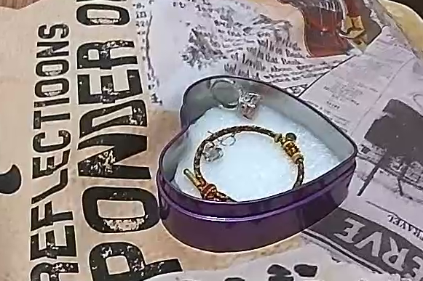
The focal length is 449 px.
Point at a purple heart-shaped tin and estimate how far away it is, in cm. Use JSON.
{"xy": [176, 207], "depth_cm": 20.3}
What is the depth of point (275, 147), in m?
0.242
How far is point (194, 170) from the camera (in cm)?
22.2
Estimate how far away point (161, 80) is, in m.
0.279
